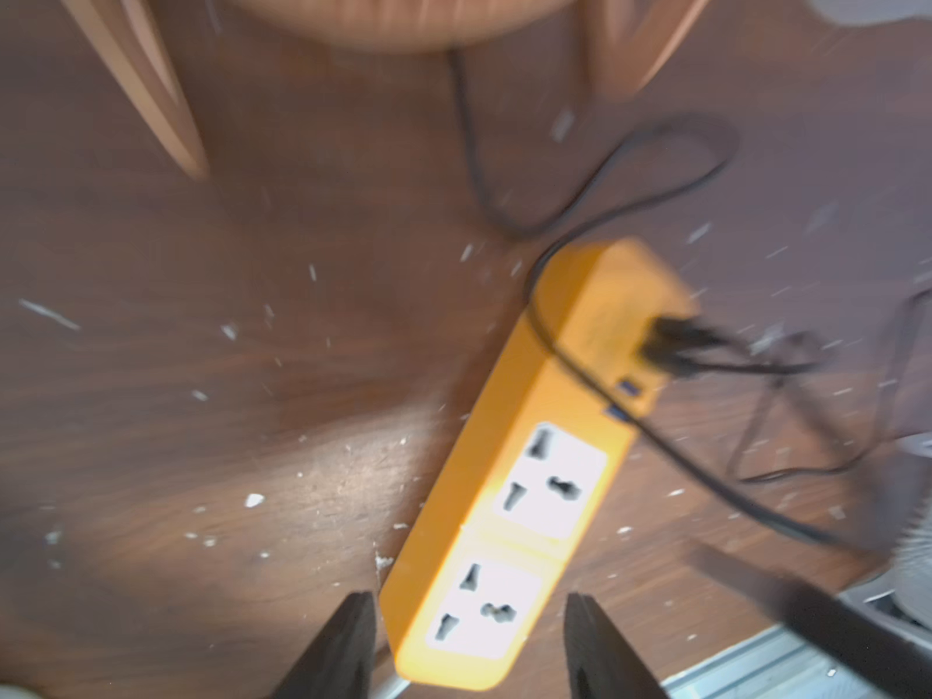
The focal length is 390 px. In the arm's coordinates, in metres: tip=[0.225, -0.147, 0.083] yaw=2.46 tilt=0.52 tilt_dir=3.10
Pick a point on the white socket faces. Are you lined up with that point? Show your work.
White socket faces: at (551, 484)
Where the gripper would land: (396, 480)
Gap right in the picture ≈ 0.050 m
Gap up in the picture ≈ 0.002 m
Picture right, in the arm's axes = (cos(yaw), sin(yaw)) = (cos(2.46), sin(2.46)) = (-0.777, 0.630)
Picture up, in the arm's axes = (-sin(yaw), cos(yaw)) = (-0.630, -0.777)
Move = gap right × picture right + gap up × picture up = 0.050 × (-0.777, 0.630) + 0.002 × (-0.630, -0.777) = (-0.040, 0.030) m
New position = tip + move = (0.225, -0.147) + (-0.040, 0.030) = (0.185, -0.117) m
Length of the move = √((-0.040)² + 0.030²) = 0.050 m
Lined up (within 0.02 m)? 0.050 ≥ 0.02, so no
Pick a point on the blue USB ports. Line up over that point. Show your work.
Blue USB ports: at (629, 388)
Where the gripper would land: (396, 480)
Gap right in the picture ≈ 0.080 m
Gap up in the picture ≈ 0.034 m
Picture right, in the arm's axes = (cos(yaw), sin(yaw)) = (cos(2.46), sin(2.46)) = (-0.777, 0.630)
Picture up, in the arm's axes = (-sin(yaw), cos(yaw)) = (-0.630, -0.777)
Move = gap right × picture right + gap up × picture up = 0.080 × (-0.777, 0.630) + 0.034 × (-0.630, -0.777) = (-0.084, 0.024) m
New position = tip + move = (0.225, -0.147) + (-0.084, 0.024) = (0.141, -0.123) m
Length of the move = √((-0.084)² + 0.024²) = 0.087 m
Lined up to begin with (within 0.02 m)? 0.087 ≥ 0.02, so no
